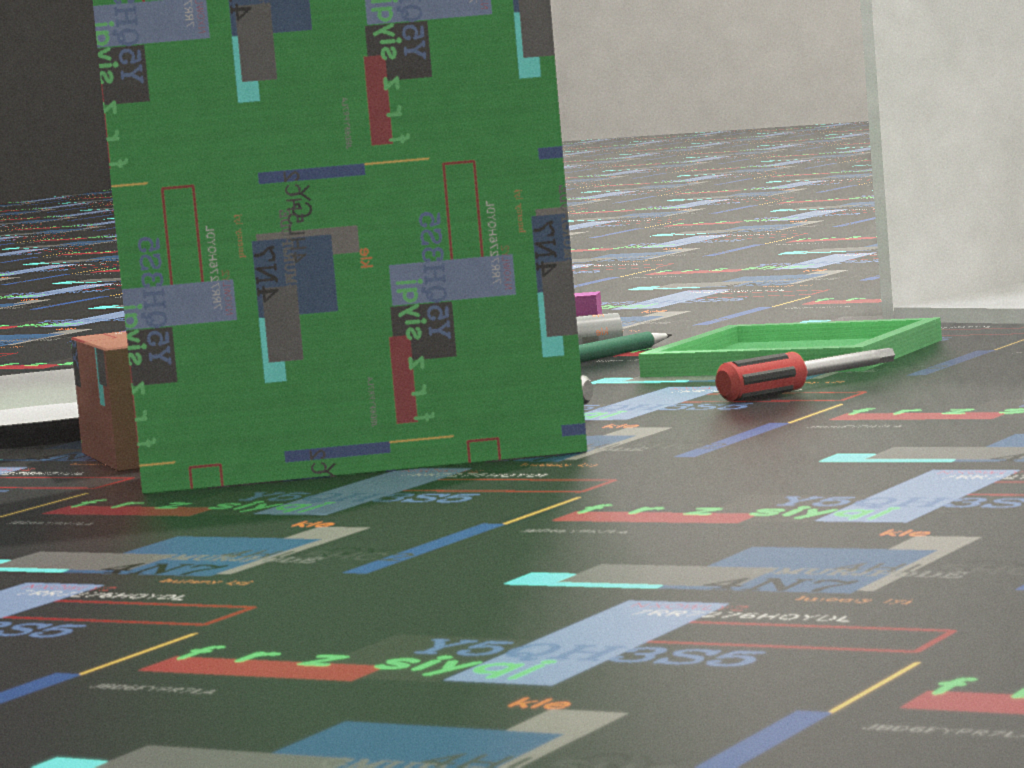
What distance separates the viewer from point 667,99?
5.23 m

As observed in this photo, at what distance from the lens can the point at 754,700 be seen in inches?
28.91

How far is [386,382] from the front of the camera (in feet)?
3.93

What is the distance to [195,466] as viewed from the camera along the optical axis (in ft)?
3.93

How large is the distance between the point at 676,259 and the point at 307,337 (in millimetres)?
1064

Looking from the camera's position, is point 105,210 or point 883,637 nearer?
point 883,637

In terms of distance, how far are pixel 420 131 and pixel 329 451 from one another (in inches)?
5.47

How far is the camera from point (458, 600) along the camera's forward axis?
904 mm

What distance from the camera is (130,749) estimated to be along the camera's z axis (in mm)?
739

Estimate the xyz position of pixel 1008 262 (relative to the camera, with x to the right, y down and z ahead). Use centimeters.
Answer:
(29.5, -7.2, 170.0)

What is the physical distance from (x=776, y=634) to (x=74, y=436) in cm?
65.0

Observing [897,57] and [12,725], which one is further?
[897,57]

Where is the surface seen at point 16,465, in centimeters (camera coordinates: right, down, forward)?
(-23.0, 3.8, 132.8)

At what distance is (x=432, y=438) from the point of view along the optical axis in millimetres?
1203

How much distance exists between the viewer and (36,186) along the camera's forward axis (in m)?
4.71

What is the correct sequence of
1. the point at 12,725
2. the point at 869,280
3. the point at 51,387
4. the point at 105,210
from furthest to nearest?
1. the point at 105,210
2. the point at 869,280
3. the point at 51,387
4. the point at 12,725

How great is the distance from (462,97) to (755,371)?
0.741ft
